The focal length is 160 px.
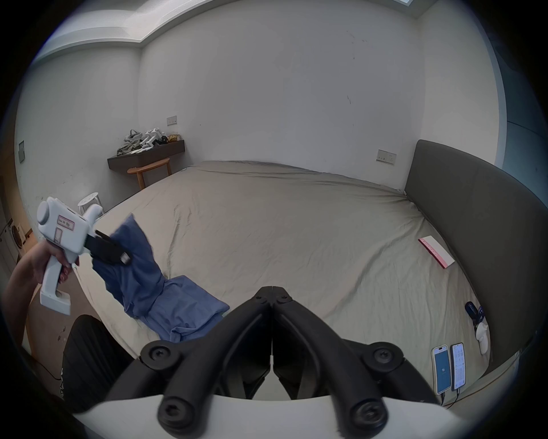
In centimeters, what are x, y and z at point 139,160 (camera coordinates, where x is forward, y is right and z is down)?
(105.6, -121.1, -53.4)

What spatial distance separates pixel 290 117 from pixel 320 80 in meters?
0.412

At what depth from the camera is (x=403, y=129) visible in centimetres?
91.0

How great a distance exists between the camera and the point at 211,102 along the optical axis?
1.214m

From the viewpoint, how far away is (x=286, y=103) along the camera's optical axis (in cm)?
110.0

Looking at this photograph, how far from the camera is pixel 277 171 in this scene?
123.2 cm

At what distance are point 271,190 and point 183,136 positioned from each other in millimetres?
1361

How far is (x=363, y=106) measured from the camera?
941mm

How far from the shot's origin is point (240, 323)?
0.217ft

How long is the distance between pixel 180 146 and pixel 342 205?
5.591 ft

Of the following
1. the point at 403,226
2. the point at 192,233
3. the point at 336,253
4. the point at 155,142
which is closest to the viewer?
the point at 336,253

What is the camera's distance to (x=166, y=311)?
295mm

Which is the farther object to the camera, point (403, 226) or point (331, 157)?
point (331, 157)

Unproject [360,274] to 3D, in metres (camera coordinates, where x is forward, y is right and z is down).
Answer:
(0.447, 0.272, 0.172)

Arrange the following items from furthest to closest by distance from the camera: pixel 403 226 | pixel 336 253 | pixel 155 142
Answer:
pixel 155 142 > pixel 403 226 > pixel 336 253

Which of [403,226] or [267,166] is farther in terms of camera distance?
[267,166]

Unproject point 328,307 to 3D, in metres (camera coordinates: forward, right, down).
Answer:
(0.363, 0.140, 0.224)

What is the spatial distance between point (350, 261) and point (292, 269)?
20.3 centimetres

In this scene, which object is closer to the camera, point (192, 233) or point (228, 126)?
point (192, 233)

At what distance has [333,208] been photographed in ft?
2.607

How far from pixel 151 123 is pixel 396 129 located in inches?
105.38

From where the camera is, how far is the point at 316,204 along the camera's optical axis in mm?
816

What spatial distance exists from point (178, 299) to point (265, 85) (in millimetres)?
1507
